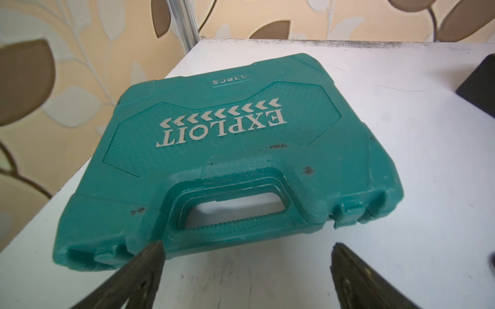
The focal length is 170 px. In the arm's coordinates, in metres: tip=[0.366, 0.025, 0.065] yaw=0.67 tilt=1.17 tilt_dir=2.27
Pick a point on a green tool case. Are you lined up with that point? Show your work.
Green tool case: at (227, 150)
Going straight down, the gripper lands at: (251, 269)
Offset right in the picture ≈ -0.016 m
Offset up in the picture ≈ 0.073 m
Picture right, in the arm's axes = (cos(yaw), sin(yaw)) = (cos(0.67), sin(0.67)) = (0.784, 0.621)
Picture up, in the arm's axes = (-sin(yaw), cos(yaw)) = (-0.621, 0.784)
Move = offset right * picture right + offset up * picture up = -0.016 * (0.784, 0.621) + 0.073 * (-0.621, 0.784) = (-0.058, 0.047) m
Goal = tip + move = (0.366, 0.025) + (-0.058, 0.047) = (0.308, 0.072) m
Distance to move = sqrt((-0.058)^2 + 0.047^2) = 0.075 m
Lined up (within 0.02 m)? 0.075 >= 0.02, so no
